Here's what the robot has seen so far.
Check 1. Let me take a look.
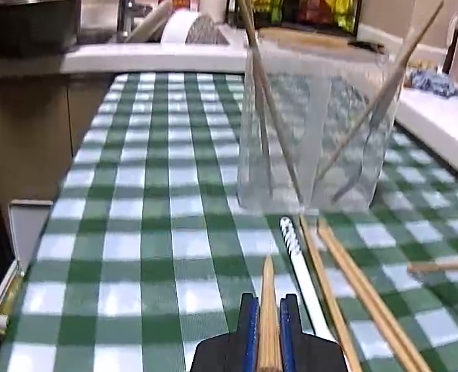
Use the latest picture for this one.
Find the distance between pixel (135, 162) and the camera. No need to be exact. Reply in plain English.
Pixel (135, 162) appears at a camera distance of 18 in.
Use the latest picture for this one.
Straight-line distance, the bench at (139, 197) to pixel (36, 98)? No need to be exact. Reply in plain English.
distance from the bench at (139, 197) to pixel (36, 98) is roughly 22 in
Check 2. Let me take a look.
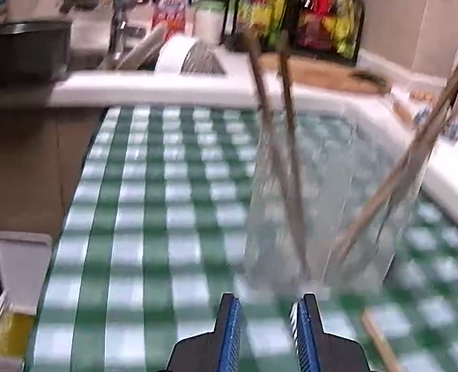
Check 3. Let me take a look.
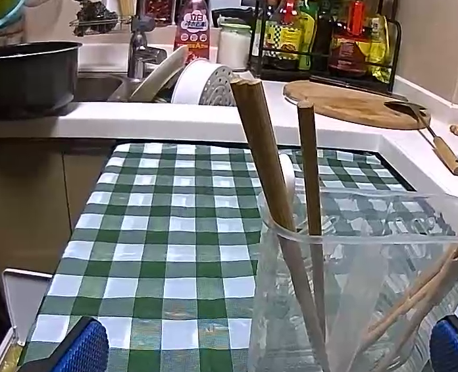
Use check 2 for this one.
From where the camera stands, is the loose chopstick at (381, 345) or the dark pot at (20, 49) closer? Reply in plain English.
In the comparison between the loose chopstick at (381, 345) and the dark pot at (20, 49), the closer to the camera is the loose chopstick.
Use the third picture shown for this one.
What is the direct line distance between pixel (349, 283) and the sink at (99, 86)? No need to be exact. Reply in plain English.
The distance from pixel (349, 283) to the sink at (99, 86) is 35 in.
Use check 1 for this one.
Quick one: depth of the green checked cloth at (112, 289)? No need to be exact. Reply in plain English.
The camera sees the green checked cloth at (112, 289) at a depth of 11 in.
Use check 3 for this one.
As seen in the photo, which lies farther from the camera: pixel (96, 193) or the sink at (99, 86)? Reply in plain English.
Of the pair pixel (96, 193) and the sink at (99, 86), the one farther out is the sink at (99, 86).
